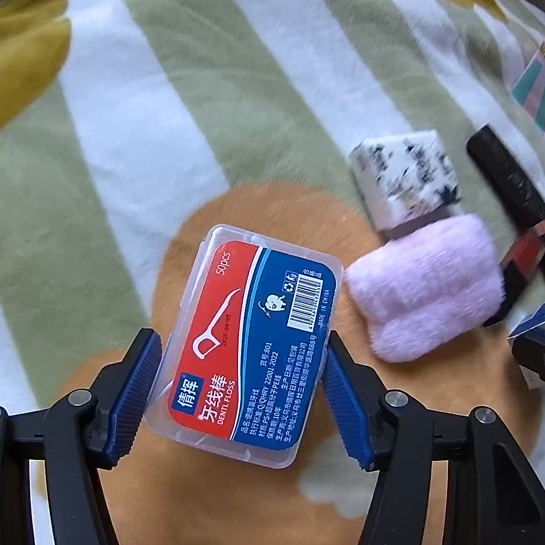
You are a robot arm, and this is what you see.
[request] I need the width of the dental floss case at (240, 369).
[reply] 5.0 cm
